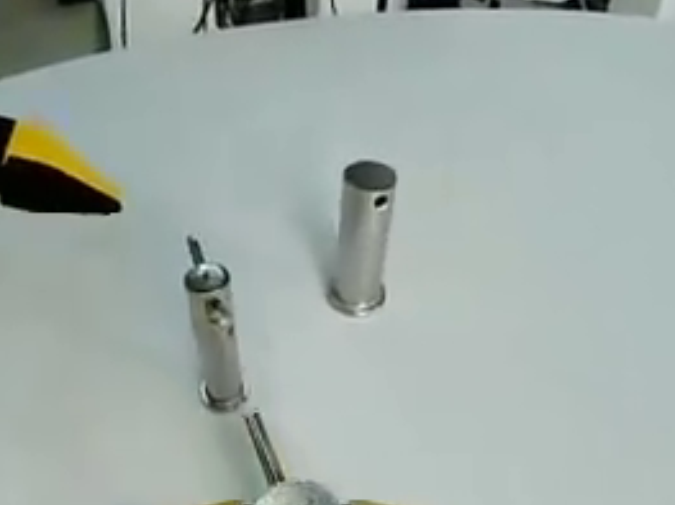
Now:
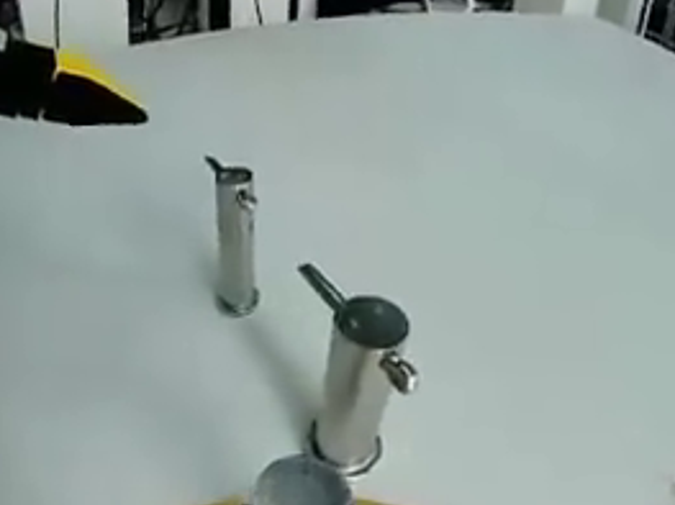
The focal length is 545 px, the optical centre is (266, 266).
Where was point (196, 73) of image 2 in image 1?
[254, 68]
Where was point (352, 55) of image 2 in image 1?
[425, 59]
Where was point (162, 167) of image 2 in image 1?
[184, 199]
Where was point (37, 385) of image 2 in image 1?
[7, 460]
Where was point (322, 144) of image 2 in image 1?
hidden
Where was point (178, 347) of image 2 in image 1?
[153, 438]
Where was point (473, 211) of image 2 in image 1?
[528, 283]
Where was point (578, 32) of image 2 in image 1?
out of view
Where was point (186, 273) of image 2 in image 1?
[180, 343]
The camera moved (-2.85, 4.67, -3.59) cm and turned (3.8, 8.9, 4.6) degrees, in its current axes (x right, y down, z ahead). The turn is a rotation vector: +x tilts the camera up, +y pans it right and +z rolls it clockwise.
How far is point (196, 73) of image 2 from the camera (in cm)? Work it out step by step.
Match in image 1: (254, 68)
Lens distortion: too large to triangulate
Depth ≈ 43.9 cm
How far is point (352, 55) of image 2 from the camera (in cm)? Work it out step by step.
Match in image 1: (425, 59)
Lens distortion: too large to triangulate
Depth ≈ 48.4 cm
